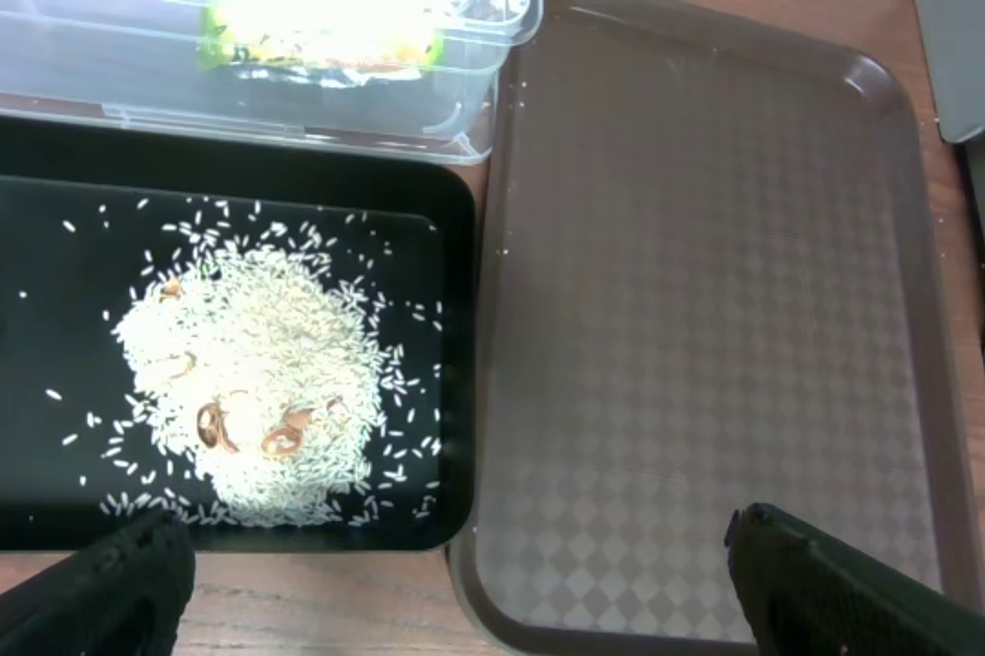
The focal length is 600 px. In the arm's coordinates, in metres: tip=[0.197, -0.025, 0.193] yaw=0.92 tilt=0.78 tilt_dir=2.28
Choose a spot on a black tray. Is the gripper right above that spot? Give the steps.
Black tray: at (4, 175)
Where the gripper would land: (368, 521)
Offset right in the image ≈ -0.191 m
Offset up in the image ≈ 0.165 m
Image right, in the arm's axes = (cos(yaw), sin(yaw)) = (cos(0.92), sin(0.92)) = (0.606, 0.796)
Image up, in the arm's axes = (-sin(yaw), cos(yaw)) = (-0.796, 0.606)
Move = offset right · image right + offset up · image up = -0.191 · (0.606, 0.796) + 0.165 · (-0.796, 0.606) = (-0.247, -0.052) m
New position = tip + move = (0.197, -0.025) + (-0.247, -0.052) = (-0.050, -0.077) m
Length of the move = √((-0.247)² + (-0.052)²) = 0.252 m
Lined up (within 0.02 m)? 0.252 ≥ 0.02, so no
